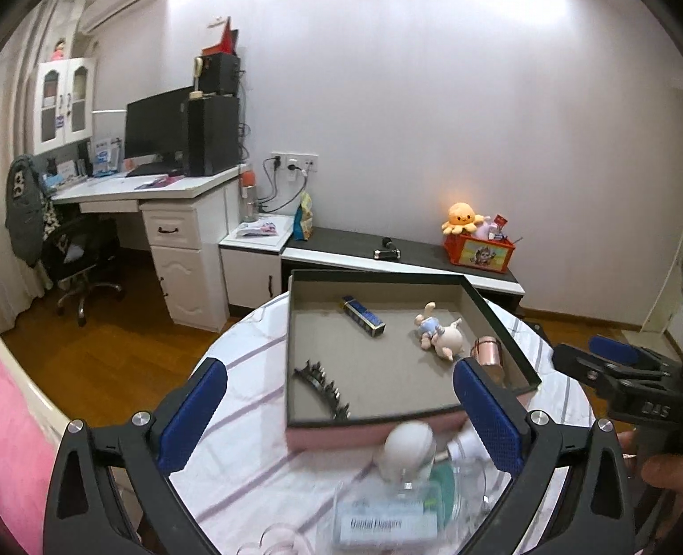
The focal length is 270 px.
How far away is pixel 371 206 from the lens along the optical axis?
1.392 meters

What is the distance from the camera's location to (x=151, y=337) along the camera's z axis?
3.769 feet

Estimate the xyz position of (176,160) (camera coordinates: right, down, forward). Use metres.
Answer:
(-0.923, -0.663, 1.236)

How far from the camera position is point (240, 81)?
1.081m

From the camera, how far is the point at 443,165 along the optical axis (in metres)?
1.234

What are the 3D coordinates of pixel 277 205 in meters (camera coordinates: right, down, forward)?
(-0.349, -0.391, 1.429)

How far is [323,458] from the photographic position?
21.6cm

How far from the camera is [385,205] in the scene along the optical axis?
1.381m

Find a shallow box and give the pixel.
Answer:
[327,435]

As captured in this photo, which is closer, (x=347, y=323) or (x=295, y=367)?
(x=295, y=367)

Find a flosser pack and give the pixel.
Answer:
[384, 526]

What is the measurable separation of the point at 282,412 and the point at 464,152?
1385 mm

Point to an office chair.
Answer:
[78, 255]

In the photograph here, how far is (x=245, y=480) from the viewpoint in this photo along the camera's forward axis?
0.183 meters

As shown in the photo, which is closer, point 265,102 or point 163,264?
point 163,264

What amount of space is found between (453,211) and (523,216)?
1.673 feet

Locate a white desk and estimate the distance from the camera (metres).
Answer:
(166, 193), 0.882 metres

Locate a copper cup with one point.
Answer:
[489,355]

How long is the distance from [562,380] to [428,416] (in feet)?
0.923

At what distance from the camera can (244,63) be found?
1.029 m

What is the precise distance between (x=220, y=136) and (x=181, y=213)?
1.358 feet

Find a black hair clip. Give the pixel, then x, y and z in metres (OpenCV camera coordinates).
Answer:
[322,386], at (-0.020, 0.118, 0.281)
